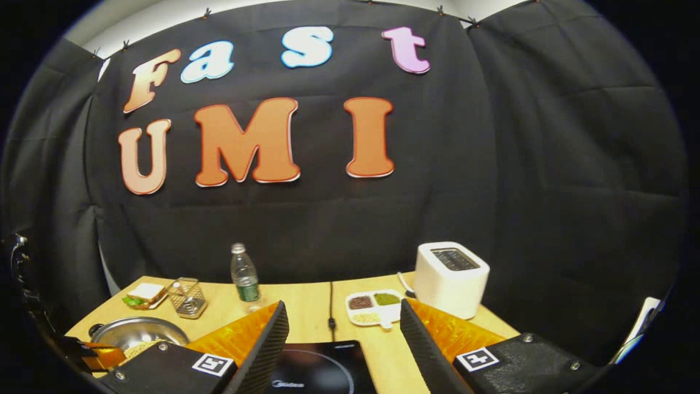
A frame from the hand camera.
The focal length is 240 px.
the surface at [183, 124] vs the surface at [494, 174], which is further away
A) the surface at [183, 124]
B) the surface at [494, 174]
B
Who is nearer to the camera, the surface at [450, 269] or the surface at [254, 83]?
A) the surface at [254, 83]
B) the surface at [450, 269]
B
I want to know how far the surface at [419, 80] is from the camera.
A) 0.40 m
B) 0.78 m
B
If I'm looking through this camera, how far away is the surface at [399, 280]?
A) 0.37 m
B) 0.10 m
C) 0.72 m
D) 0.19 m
C
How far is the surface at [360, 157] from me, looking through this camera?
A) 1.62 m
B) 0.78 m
B
